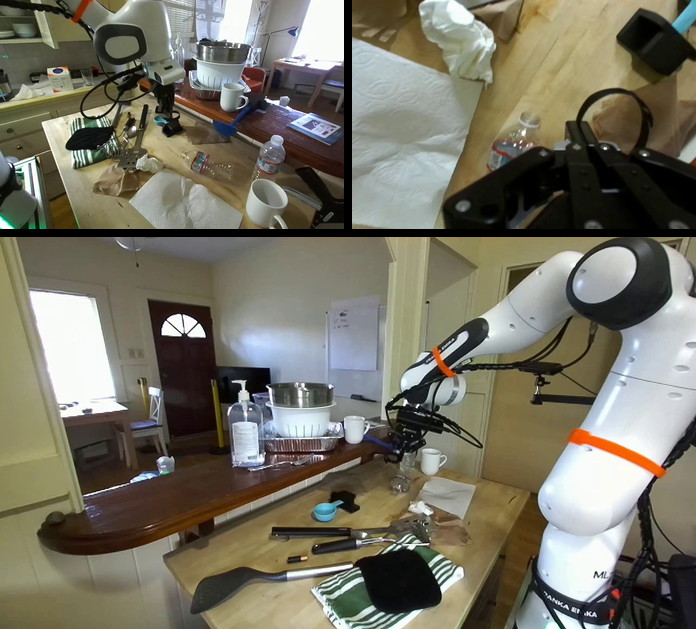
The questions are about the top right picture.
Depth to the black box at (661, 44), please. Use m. Around 0.289 m.
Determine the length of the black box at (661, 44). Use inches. Around 3.5 in.
